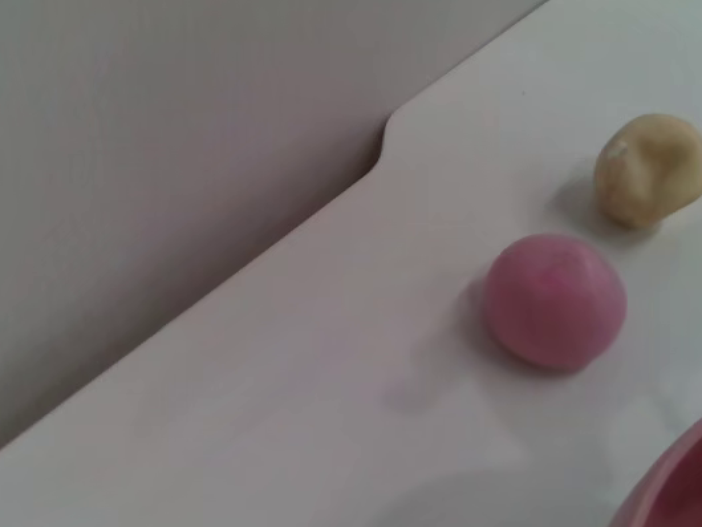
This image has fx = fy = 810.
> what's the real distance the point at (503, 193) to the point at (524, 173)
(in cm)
2.3 cm
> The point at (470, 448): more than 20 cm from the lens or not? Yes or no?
yes
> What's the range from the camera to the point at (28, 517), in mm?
310 mm
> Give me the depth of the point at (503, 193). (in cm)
45.4 cm
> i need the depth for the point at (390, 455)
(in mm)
339 mm
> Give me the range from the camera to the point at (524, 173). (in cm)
46.7 cm
